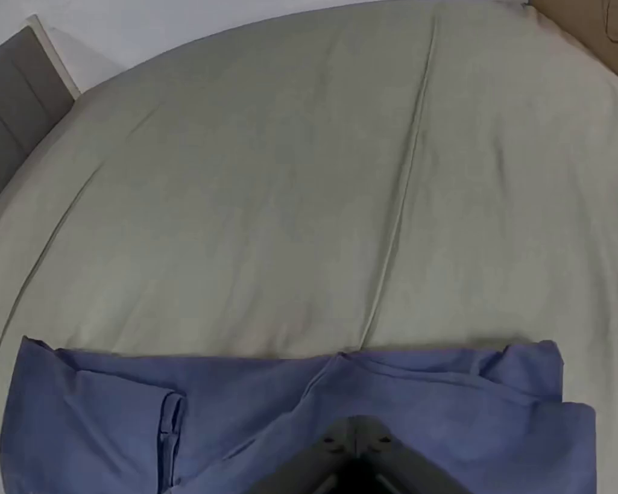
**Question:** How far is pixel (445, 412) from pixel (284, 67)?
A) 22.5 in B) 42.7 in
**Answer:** A

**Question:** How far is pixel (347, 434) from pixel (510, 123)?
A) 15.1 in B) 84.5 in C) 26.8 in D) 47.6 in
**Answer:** A

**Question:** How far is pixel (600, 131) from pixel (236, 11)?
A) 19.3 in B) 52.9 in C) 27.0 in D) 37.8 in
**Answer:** D

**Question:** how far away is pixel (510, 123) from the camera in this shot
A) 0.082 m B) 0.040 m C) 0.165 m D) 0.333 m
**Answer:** D

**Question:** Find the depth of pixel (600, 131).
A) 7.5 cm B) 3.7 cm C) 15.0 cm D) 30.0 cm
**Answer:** D

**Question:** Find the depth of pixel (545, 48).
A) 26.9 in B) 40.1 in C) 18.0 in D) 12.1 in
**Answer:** C

